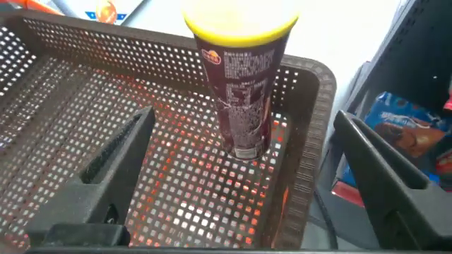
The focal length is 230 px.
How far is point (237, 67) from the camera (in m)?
0.157
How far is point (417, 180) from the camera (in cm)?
8.5
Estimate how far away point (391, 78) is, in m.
0.582
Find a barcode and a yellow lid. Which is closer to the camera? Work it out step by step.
Barcode: pixel (244, 154), depth ≈ 28.0 cm
Yellow lid: pixel (233, 23), depth ≈ 14.1 cm
Depths: 14.1 < 28.0
Closer to the camera: yellow lid
